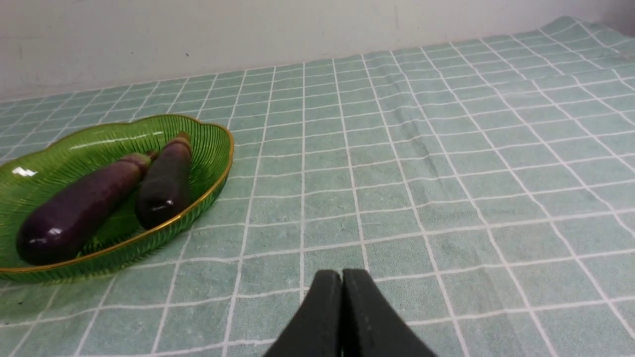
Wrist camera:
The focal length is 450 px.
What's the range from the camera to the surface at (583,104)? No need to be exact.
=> Roughly 50 cm
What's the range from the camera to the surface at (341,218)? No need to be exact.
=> Roughly 38 cm
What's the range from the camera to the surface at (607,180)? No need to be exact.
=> Roughly 38 cm
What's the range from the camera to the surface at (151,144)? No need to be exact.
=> Roughly 51 cm
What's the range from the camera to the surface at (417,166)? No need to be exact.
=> Roughly 44 cm
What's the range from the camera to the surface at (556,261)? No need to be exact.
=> Roughly 31 cm
